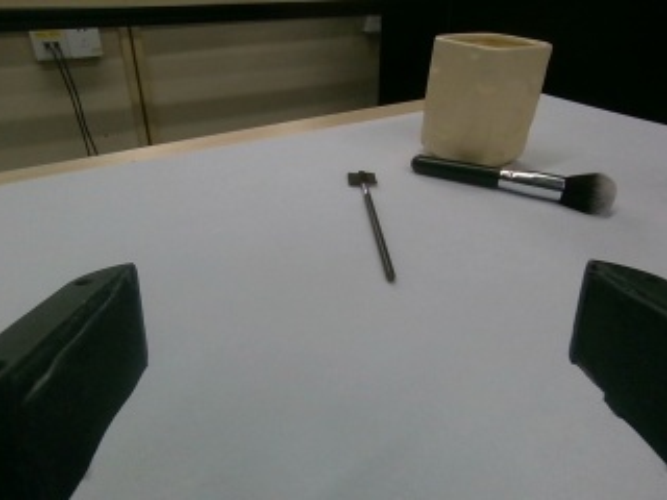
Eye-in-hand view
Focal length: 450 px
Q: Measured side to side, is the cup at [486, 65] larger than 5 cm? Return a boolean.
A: True
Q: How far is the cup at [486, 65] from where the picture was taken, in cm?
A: 37.0 cm
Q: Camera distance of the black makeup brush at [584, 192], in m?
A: 0.356 m
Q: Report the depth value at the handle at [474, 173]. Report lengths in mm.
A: 395 mm
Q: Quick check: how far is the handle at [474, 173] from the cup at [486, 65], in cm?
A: 8.9 cm
